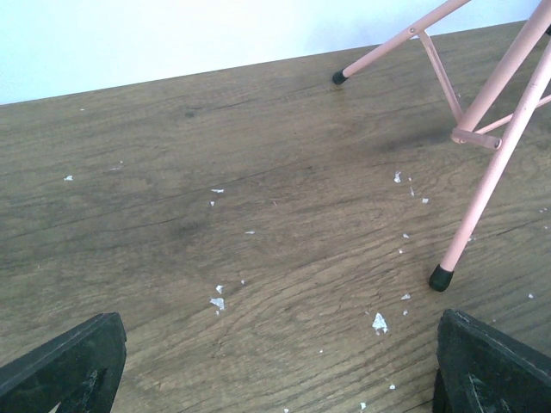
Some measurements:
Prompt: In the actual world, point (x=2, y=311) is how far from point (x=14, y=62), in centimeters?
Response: 32.6

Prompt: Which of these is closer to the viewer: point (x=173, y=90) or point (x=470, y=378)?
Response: point (x=470, y=378)

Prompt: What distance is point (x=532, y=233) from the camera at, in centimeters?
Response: 41.0

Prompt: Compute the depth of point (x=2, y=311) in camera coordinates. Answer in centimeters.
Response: 32.4

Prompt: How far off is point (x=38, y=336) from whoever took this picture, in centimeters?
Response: 31.3

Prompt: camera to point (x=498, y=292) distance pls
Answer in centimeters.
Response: 36.6

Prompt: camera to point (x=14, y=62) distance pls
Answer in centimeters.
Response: 44.1

